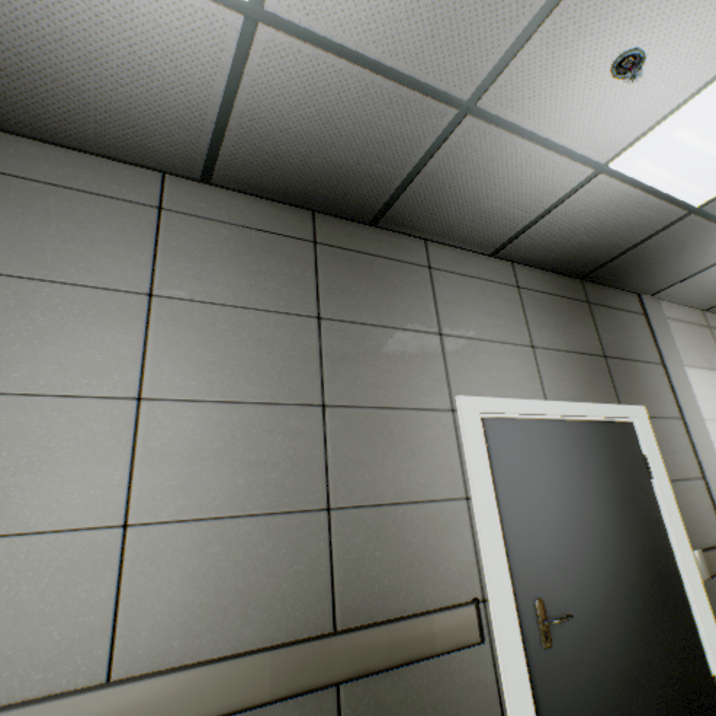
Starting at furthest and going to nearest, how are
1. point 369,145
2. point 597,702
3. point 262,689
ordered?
point 597,702 > point 369,145 > point 262,689

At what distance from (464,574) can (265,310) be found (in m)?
1.68

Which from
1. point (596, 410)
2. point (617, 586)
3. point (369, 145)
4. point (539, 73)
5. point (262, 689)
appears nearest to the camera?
point (262, 689)

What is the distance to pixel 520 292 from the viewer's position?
340 cm

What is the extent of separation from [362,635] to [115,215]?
7.13 ft

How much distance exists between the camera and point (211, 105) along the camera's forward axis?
2.04m

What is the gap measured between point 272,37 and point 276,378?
1447 millimetres

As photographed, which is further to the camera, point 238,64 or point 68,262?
point 68,262

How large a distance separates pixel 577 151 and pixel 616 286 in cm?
199

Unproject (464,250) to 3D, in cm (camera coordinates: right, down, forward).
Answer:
(78, -78, 327)

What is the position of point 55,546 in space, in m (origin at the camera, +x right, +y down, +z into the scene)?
(-1.04, 0.65, 1.74)

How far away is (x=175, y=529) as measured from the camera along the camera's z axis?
6.27 ft

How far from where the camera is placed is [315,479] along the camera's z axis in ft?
7.28

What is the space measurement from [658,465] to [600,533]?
0.93 meters

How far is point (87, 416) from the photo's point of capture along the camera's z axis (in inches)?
75.4

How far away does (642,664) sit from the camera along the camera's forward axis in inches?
105

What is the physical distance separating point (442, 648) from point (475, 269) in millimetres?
2287

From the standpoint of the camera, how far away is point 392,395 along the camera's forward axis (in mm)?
2568

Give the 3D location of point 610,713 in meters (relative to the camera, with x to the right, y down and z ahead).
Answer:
(1.33, 1.86, 2.46)

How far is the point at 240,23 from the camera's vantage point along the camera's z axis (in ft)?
5.61

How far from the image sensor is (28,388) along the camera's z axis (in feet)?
6.11

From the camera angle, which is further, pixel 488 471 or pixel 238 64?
pixel 488 471

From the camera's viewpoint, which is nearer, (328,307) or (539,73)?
(539,73)
